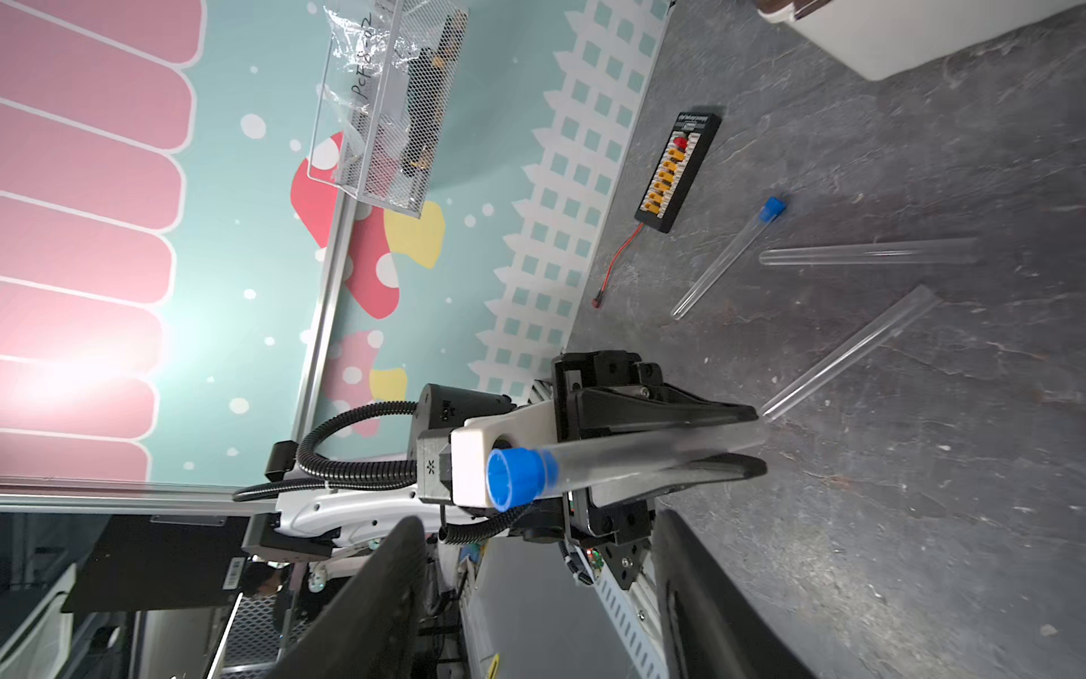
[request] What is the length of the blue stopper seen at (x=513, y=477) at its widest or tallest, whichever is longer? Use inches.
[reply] I'd put the blue stopper seen at (x=513, y=477) at 0.9 in.
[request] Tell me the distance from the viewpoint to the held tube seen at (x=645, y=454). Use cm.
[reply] Estimated at 15.2 cm.
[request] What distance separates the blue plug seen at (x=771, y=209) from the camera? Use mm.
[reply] Its depth is about 378 mm.
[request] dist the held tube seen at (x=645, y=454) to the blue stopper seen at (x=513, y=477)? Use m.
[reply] It's about 0.063 m.
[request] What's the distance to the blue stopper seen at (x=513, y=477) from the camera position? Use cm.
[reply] 11.6 cm or so.
